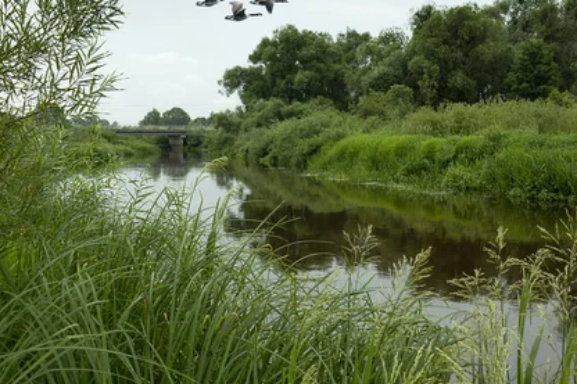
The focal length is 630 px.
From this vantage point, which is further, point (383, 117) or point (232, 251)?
point (383, 117)

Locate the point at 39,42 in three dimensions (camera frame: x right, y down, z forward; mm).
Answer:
(-743, -447, 1864)

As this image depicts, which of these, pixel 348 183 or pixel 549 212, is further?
pixel 348 183

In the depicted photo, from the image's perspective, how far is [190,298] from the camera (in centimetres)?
232

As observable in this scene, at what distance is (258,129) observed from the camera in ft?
110

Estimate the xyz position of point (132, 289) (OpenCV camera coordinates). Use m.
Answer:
(-0.59, 0.37, 2.40)

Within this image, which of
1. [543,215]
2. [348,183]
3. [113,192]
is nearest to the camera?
[113,192]

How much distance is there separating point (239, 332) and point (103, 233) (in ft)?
4.46

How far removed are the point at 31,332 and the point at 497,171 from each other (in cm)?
1178

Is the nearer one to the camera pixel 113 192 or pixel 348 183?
pixel 113 192

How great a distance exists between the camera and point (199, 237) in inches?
118

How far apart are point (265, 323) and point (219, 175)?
18.2 metres

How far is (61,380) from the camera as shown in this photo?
5.85 ft

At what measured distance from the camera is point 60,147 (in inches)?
163

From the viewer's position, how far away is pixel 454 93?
1298 inches

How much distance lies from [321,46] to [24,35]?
4606cm

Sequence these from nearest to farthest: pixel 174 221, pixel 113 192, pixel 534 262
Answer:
pixel 534 262
pixel 174 221
pixel 113 192

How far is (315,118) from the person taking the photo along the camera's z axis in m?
26.3

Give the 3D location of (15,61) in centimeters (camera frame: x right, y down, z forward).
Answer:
(-80, -38, 183)

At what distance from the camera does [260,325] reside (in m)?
2.20

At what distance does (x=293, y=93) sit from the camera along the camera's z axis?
46482mm

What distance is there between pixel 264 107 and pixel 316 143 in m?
14.5

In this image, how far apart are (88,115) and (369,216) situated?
315 inches
